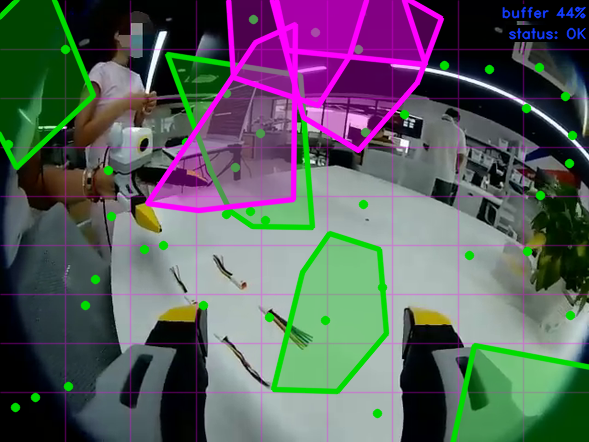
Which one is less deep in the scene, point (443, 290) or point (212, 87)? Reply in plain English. Point (443, 290) is nearer.
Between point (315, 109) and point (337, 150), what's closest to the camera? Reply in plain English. Pretty sure it's point (337, 150).
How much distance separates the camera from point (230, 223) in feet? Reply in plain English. About 1.4ft.
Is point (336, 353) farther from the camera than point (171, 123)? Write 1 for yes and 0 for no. 0
